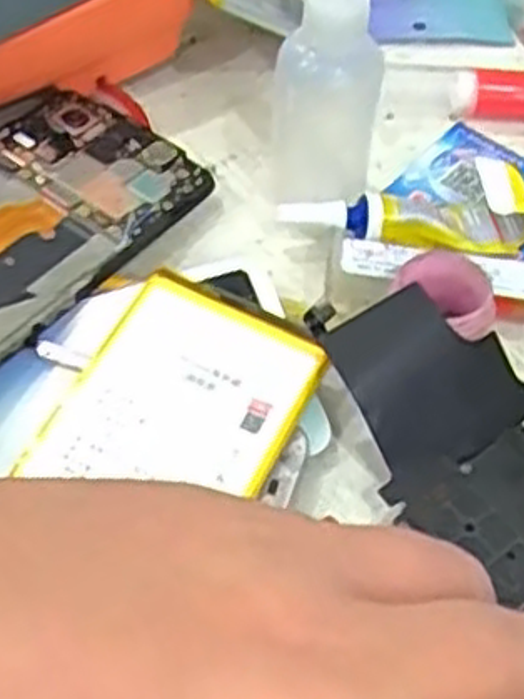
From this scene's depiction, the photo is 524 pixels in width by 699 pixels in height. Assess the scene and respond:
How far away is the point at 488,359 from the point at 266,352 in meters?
0.064

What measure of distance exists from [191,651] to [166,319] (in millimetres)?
175

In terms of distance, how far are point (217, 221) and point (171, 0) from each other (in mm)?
85

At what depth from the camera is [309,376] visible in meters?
0.308

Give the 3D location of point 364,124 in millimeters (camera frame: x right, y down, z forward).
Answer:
(34, -75, 351)

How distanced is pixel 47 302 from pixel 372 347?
9.9cm

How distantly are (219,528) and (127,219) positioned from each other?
18.9 centimetres

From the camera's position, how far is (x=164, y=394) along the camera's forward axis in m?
0.306

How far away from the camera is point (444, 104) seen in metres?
0.401

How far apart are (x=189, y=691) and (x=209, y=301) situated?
0.609 ft

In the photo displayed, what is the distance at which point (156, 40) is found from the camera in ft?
1.286

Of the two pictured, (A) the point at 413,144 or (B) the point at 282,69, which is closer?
(B) the point at 282,69

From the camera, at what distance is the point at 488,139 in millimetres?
402

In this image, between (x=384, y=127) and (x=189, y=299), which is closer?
(x=189, y=299)

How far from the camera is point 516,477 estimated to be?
1.004 ft

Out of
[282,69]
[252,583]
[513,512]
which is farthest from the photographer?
[282,69]

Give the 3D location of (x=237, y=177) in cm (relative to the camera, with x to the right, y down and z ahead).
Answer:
(-0.9, -6.2, 38.5)

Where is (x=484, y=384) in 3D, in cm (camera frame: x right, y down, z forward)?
(6.4, 1.0, 30.9)

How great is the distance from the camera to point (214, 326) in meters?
0.315

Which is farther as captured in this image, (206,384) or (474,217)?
(474,217)

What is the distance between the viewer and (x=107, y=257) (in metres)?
0.339

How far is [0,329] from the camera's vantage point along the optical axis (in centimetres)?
31.6

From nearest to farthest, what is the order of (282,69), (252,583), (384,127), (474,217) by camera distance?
(252,583)
(282,69)
(474,217)
(384,127)
